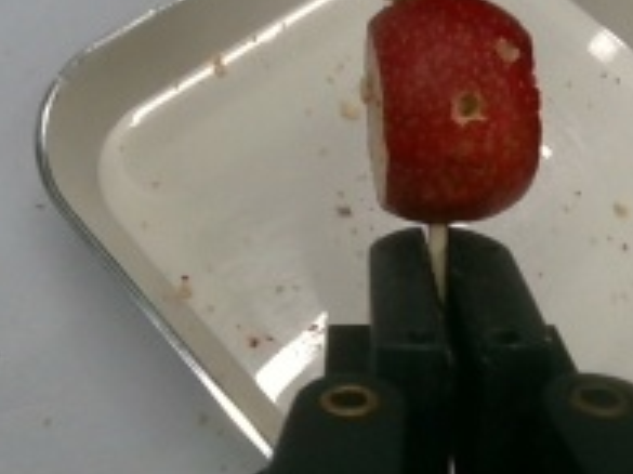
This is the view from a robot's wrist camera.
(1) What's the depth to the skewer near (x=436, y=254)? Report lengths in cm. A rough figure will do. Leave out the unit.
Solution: 10
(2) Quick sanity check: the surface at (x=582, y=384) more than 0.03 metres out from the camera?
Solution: Yes.
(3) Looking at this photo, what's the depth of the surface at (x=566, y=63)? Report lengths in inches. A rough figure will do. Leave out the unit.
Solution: 7
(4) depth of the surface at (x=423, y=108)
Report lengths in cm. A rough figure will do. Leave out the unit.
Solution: 8
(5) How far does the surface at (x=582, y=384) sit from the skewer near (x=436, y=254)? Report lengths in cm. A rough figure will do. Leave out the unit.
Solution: 3
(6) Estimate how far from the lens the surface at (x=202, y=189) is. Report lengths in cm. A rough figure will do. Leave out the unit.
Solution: 16
